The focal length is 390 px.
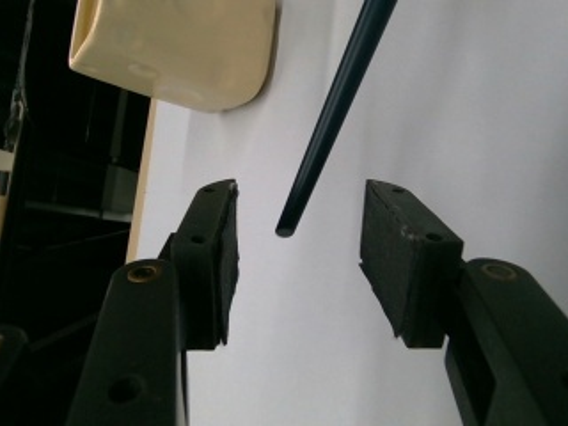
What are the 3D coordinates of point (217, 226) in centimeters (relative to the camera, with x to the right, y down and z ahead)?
(-1.5, 0.3, 8.6)

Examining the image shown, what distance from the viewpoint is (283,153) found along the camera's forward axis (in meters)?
0.241

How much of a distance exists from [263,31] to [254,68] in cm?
2.6

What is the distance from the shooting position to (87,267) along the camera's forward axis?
176.2cm

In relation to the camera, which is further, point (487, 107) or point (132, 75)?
point (132, 75)

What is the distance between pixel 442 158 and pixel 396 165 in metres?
0.022

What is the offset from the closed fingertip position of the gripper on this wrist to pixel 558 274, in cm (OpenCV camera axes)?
(8.2, 2.4, 1.3)

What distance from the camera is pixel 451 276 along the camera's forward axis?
0.256 feet

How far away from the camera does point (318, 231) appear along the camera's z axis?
0.677 feet

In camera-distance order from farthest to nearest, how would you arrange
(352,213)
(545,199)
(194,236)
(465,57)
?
1. (352,213)
2. (465,57)
3. (545,199)
4. (194,236)

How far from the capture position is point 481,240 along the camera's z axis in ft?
0.458

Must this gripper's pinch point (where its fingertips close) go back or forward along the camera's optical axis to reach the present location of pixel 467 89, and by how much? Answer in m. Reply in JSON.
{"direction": "forward", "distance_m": 0.045}

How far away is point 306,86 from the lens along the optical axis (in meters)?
0.232

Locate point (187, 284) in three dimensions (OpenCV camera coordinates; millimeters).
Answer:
(-20, 15, 79)

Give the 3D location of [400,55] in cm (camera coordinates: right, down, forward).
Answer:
(5.4, -7.3, 18.0)

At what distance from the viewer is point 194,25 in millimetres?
218

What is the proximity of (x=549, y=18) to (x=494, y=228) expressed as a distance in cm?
7.4

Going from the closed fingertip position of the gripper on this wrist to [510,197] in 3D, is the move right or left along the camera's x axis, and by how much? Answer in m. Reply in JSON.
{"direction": "right", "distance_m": 0.076}

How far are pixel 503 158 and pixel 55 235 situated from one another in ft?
6.123

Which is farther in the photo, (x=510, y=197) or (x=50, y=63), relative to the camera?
(x=50, y=63)

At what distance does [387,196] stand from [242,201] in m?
0.181

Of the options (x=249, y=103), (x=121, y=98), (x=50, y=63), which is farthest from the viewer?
(x=121, y=98)

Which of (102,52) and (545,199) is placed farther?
(102,52)

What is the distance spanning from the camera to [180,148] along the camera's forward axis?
37.0cm

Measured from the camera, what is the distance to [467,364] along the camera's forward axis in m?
0.070

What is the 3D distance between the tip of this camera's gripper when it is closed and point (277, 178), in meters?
0.135

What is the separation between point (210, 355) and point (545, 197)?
229mm
